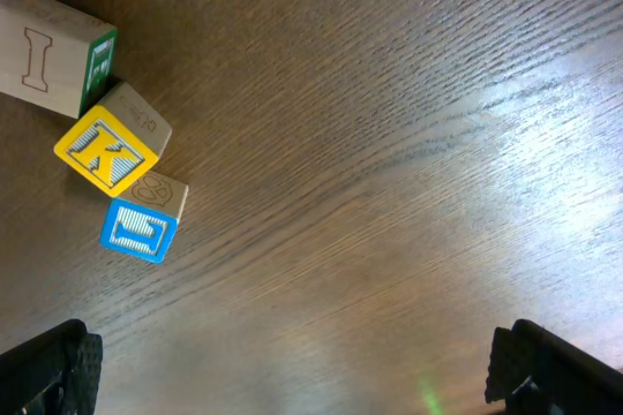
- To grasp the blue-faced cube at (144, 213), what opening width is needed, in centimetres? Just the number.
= 2.9
